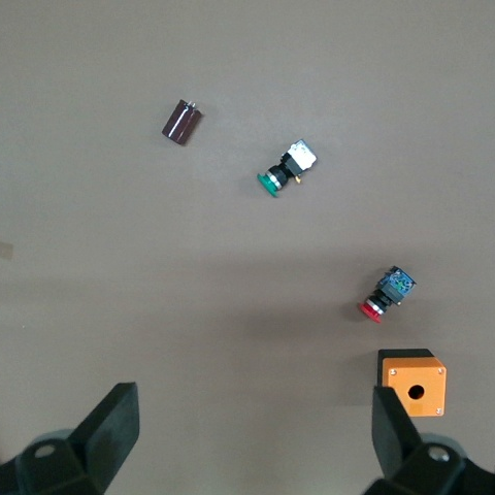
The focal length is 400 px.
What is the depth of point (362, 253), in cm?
56.5
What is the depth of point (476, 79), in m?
0.527
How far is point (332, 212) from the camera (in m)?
0.556
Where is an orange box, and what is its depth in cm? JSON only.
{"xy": [414, 371], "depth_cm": 52.6}
